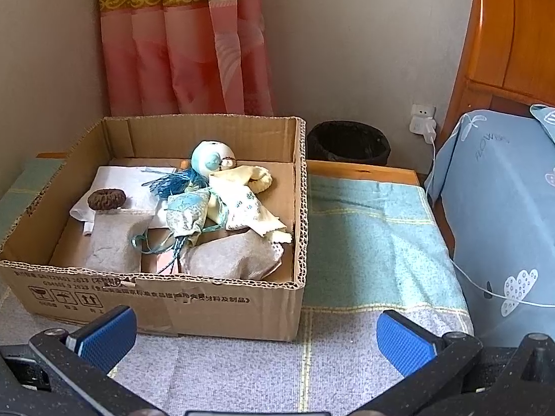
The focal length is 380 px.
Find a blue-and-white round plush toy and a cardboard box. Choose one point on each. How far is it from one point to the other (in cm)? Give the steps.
Blue-and-white round plush toy: at (210, 157), depth: about 39.3 cm
Cardboard box: at (182, 297), depth: about 25.8 cm
Offset across the image: about 12.4 cm
Depth offset = 39.3 - 25.8 = 13.5 cm
Straight-line distance = sqrt(offset across the image^2 + depth offset^2) = sqrt(12.4^2 + 13.5^2) = 18.3 cm
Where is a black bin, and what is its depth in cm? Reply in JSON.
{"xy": [344, 141], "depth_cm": 119.1}
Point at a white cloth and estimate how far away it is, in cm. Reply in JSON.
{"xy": [129, 180], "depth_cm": 41.4}
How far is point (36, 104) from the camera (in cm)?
51.7
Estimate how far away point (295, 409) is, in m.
0.258
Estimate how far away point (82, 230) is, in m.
0.362
